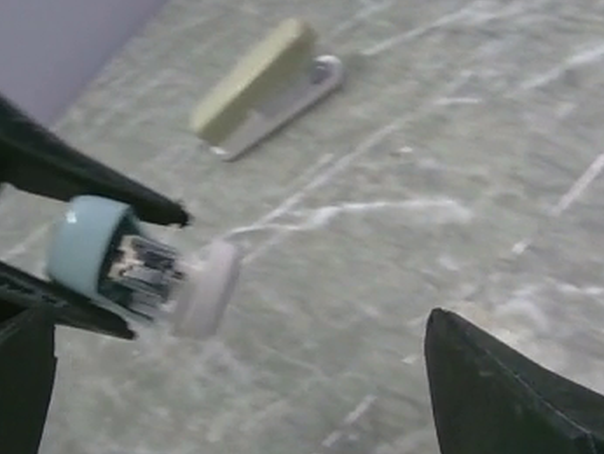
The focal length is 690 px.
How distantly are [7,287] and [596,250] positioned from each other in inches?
9.51

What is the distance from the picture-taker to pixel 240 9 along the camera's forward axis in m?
0.60

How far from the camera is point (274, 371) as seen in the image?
1.191ft

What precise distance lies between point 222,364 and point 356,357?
0.280 feet

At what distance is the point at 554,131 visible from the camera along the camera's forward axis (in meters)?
0.35

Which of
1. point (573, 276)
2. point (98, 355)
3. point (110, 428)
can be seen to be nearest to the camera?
point (573, 276)

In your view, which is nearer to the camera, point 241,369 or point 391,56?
point 241,369

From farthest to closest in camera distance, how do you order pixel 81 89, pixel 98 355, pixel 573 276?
1. pixel 81 89
2. pixel 98 355
3. pixel 573 276

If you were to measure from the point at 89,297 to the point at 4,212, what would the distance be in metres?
0.52

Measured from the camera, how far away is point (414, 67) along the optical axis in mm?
437

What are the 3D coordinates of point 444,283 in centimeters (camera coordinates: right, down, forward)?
(6.9, 2.8, 33.8)

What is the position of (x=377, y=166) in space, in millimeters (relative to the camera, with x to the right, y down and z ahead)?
(44, -35, 406)

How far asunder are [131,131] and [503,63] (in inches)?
12.87

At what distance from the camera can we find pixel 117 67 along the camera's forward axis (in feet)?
2.24

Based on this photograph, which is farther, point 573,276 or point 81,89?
point 81,89

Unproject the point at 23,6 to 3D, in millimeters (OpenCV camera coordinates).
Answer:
(-276, -219, 669)

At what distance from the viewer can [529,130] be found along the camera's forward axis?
361mm

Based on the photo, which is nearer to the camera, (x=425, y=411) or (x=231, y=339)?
(x=425, y=411)

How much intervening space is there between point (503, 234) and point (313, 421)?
12.8 cm

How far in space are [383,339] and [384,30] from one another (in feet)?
0.76

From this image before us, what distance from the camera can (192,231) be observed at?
1.536 feet

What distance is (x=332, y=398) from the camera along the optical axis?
1.096 ft

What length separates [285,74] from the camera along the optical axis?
45.0cm
